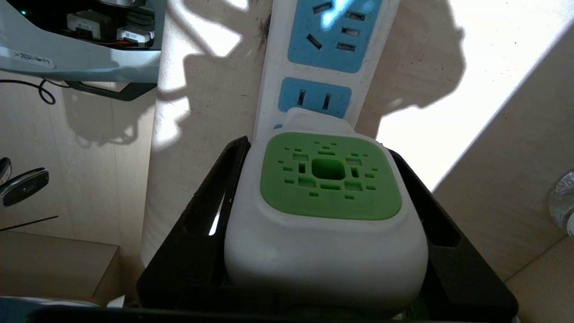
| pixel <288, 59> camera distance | 5 in |
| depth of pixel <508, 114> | 7 in |
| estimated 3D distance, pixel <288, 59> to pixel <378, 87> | 3 in |
